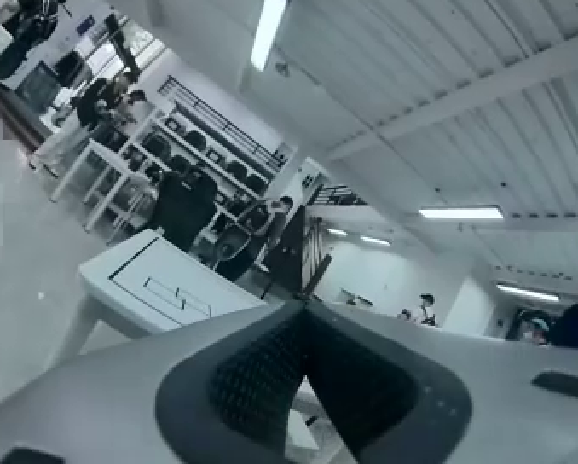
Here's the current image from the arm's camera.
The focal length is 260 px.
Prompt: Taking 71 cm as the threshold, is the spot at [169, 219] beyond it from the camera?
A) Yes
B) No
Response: A

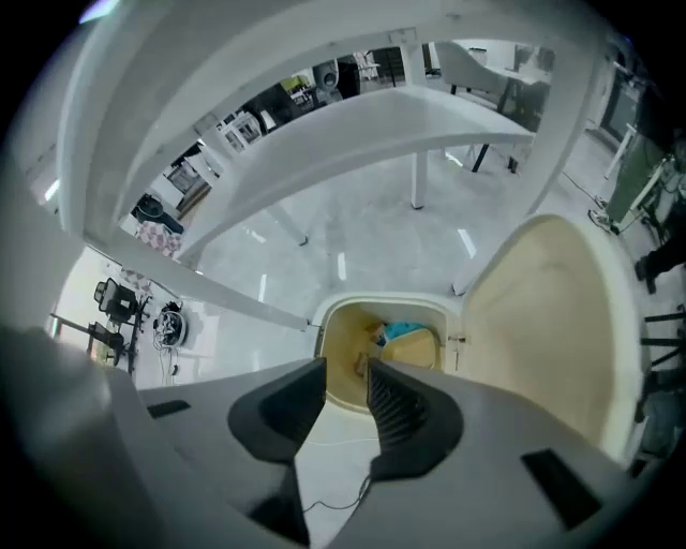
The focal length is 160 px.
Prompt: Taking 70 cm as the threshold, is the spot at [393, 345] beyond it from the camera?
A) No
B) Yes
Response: A

